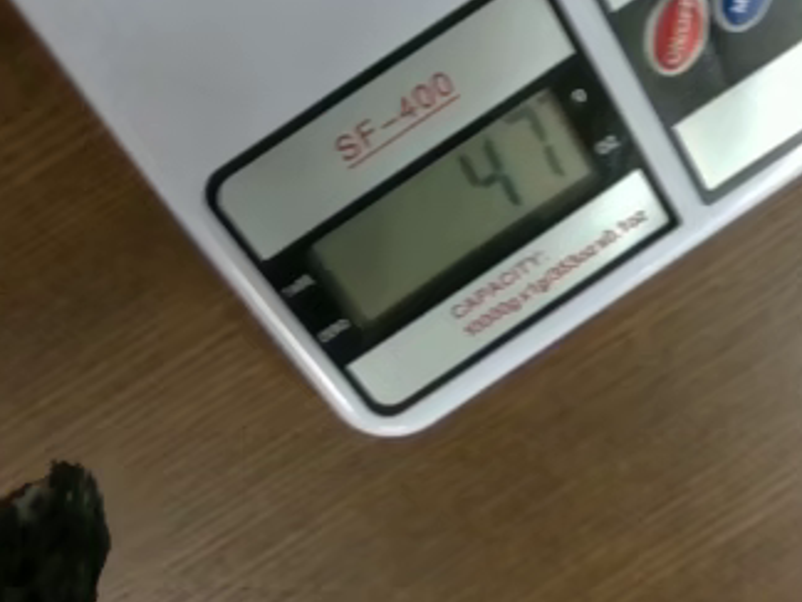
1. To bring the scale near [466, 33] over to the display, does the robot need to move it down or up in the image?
down
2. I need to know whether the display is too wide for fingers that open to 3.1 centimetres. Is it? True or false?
false
